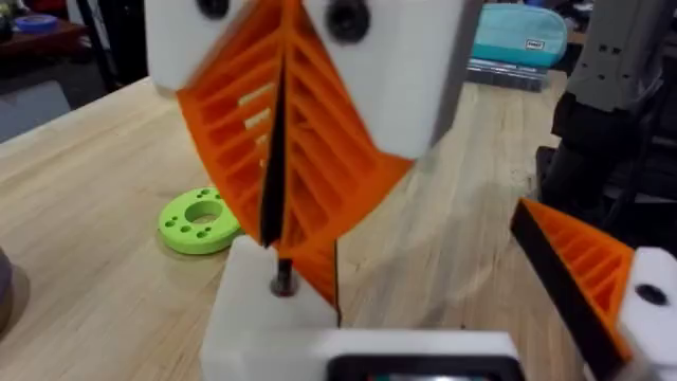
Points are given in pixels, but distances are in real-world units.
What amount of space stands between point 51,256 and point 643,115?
584 mm

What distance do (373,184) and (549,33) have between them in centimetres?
77.0

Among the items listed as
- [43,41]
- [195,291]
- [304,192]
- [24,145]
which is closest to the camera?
[304,192]

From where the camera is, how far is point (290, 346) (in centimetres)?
10.0

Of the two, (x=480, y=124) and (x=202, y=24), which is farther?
(x=480, y=124)

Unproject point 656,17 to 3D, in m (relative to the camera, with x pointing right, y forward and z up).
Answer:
(0.260, 0.312, 0.143)

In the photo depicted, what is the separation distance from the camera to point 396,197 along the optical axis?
0.464 metres

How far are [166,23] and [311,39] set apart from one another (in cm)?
4.9

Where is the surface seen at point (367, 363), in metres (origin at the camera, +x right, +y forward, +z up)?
(0.008, 0.095, -0.042)

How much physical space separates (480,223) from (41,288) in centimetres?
43.5

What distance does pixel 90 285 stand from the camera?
348 mm

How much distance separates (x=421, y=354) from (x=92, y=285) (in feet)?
1.160

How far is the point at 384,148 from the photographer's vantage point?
0.348 ft

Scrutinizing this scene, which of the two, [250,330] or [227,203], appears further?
[227,203]

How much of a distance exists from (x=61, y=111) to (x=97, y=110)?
3.385ft

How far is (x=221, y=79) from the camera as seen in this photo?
0.432 ft

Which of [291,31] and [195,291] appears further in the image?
[195,291]

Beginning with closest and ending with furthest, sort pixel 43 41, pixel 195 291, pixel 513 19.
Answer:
pixel 195 291 → pixel 513 19 → pixel 43 41

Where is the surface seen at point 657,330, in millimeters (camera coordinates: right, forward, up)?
(103, 123, -43)

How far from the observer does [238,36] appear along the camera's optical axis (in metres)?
0.121

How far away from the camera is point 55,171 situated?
48.5cm

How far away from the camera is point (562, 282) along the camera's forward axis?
15.5 centimetres

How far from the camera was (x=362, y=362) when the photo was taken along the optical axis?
0.313ft
